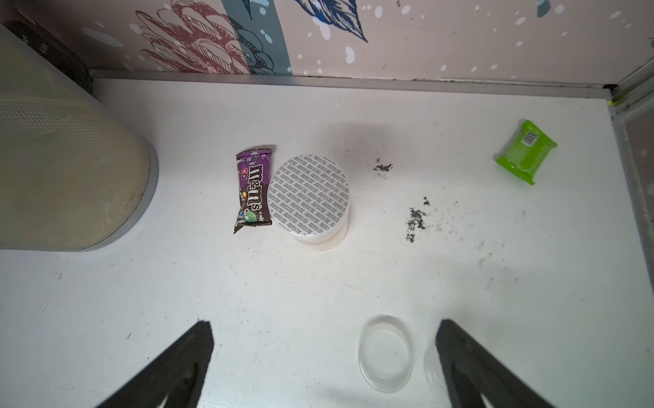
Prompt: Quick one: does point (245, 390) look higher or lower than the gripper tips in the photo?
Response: Lower

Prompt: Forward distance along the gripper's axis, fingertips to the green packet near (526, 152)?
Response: 26.5 cm

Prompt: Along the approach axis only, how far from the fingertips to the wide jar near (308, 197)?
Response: 14.3 cm

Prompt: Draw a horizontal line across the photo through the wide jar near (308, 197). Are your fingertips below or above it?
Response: Below

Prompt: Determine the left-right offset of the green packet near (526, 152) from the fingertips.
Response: Right 28.8 cm

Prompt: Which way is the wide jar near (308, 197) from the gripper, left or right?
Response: Left

